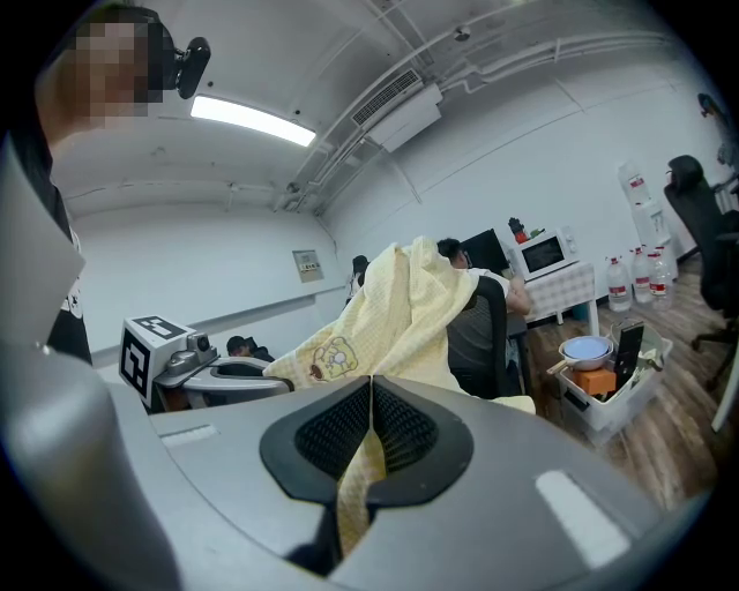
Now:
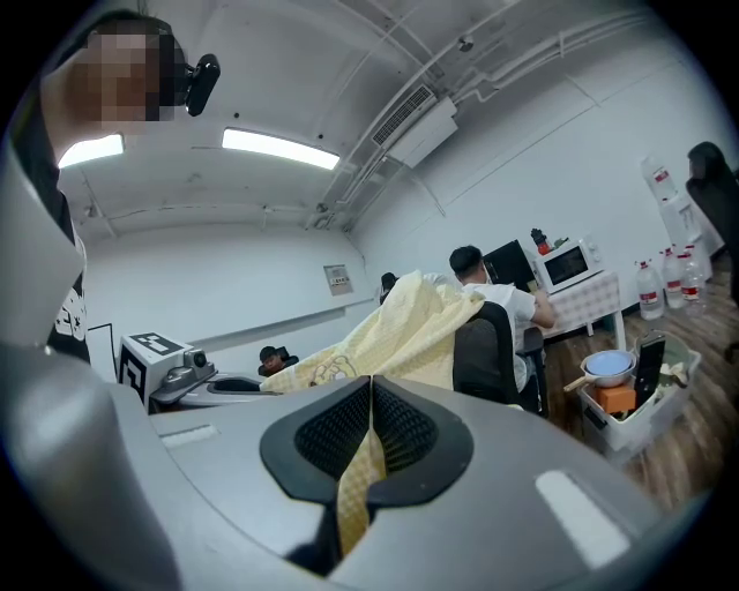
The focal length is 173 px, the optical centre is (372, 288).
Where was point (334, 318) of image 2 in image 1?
[303, 306]
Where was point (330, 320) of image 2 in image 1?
[300, 308]
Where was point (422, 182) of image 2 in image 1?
[399, 168]
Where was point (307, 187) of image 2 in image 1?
[278, 165]
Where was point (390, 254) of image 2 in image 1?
[363, 240]
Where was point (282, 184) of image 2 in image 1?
[251, 160]
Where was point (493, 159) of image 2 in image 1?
[473, 150]
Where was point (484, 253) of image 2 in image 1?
[461, 241]
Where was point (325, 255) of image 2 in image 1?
[294, 239]
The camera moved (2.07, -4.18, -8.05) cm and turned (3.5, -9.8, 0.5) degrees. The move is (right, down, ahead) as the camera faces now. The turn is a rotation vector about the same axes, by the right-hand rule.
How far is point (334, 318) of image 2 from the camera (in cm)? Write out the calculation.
Same point in image 1: (303, 306)
Lens distortion: small
Without the rotation = (303, 306) rotated by (-3.5, 9.8, -0.5) degrees = (335, 316)
Shift in y = 316 − 318 = -2 px, too small to triangulate
Depth ≈ 277.3 cm
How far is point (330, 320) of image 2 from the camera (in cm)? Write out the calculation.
Same point in image 1: (300, 308)
Lens distortion: small
Without the rotation = (300, 308) rotated by (-3.5, 9.8, -0.5) degrees = (332, 318)
Shift in x = 332 − 330 = 2 px, too small to triangulate
Depth ≈ 272.1 cm
